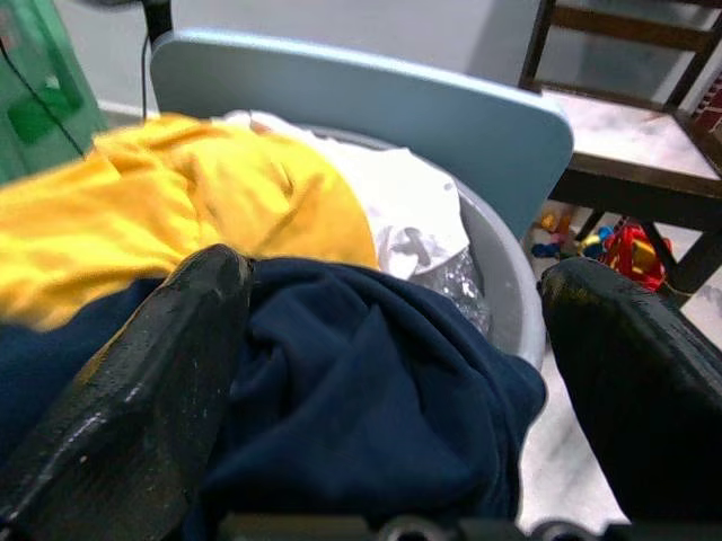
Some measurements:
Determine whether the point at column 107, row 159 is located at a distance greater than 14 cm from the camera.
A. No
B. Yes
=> B. Yes
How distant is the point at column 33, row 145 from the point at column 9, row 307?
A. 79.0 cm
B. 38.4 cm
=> A. 79.0 cm
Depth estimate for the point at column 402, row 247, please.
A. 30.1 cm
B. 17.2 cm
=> A. 30.1 cm
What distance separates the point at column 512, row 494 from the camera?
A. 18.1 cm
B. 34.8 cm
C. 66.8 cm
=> A. 18.1 cm
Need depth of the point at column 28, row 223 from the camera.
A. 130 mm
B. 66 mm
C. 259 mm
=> C. 259 mm
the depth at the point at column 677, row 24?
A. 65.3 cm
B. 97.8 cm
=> B. 97.8 cm
